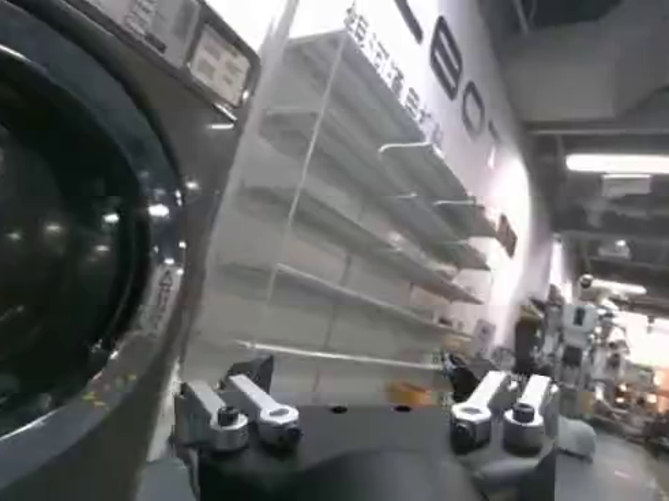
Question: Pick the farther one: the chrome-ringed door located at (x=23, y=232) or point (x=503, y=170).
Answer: I'd go with point (x=503, y=170).

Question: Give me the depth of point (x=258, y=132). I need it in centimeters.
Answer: Close to 185.8cm.

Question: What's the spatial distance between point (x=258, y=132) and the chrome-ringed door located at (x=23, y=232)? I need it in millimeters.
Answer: That's roughly 1344mm.

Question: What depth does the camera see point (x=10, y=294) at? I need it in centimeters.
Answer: I'd say 59.6cm.

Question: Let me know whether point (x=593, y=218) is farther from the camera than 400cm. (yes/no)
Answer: yes

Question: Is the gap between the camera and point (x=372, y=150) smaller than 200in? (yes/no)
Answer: yes

